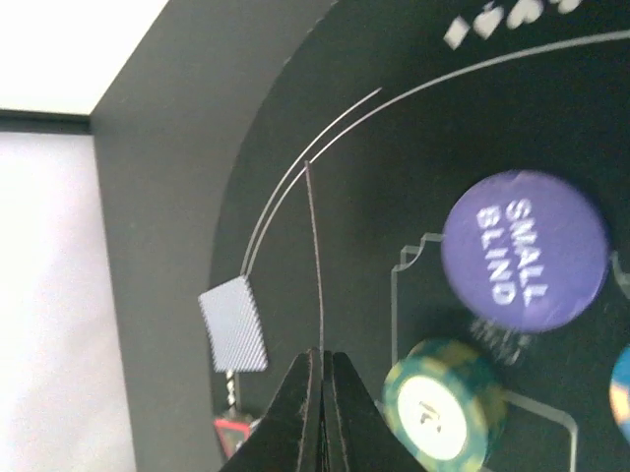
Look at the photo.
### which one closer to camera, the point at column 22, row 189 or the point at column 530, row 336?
Out of the point at column 22, row 189 and the point at column 530, row 336, closest to the camera is the point at column 530, row 336.

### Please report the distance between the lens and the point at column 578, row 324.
The point at column 578, row 324 is at a depth of 10.7 cm.

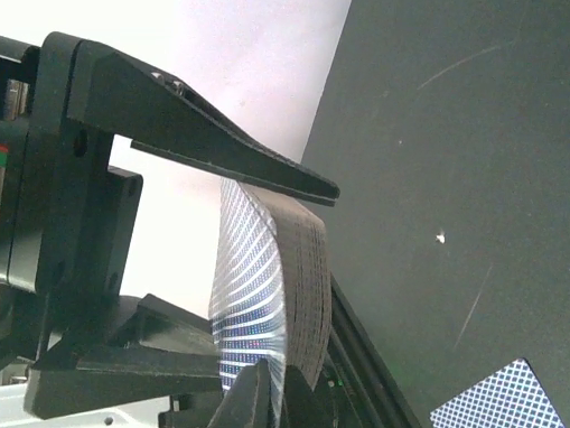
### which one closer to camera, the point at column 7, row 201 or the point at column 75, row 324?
Out of the point at column 7, row 201 and the point at column 75, row 324, closest to the camera is the point at column 7, row 201.

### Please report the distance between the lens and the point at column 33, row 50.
The point at column 33, row 50 is at a depth of 11.1 cm.

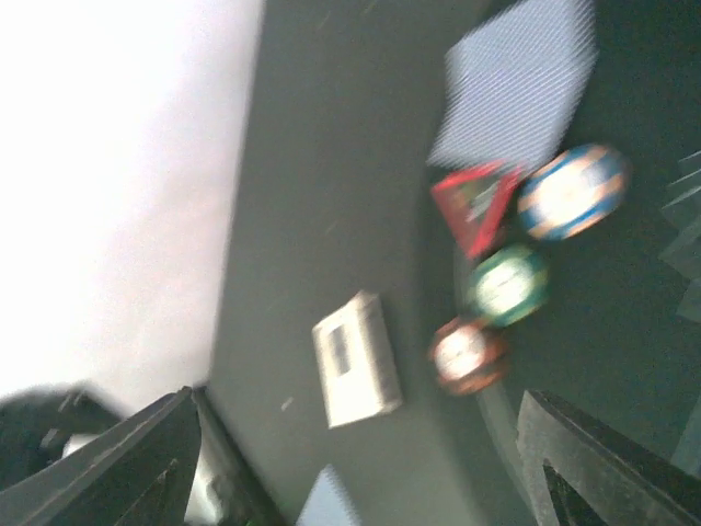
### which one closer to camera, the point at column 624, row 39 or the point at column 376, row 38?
Out of the point at column 624, row 39 and the point at column 376, row 38, closest to the camera is the point at column 624, row 39.

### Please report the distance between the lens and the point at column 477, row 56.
The point at column 477, row 56 is at a depth of 27.9 cm.

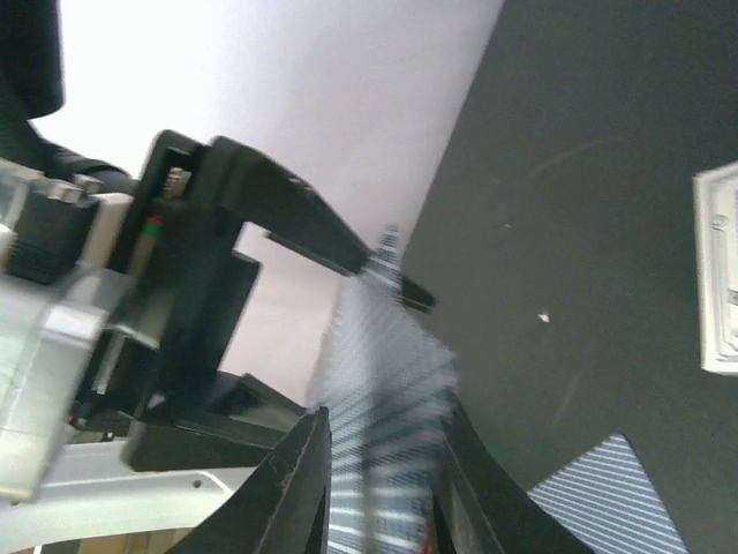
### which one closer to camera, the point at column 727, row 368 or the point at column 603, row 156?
Out of the point at column 727, row 368 and the point at column 603, row 156, closest to the camera is the point at column 727, row 368.

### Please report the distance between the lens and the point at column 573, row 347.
The point at column 573, row 347 is at a depth of 27.8 cm.

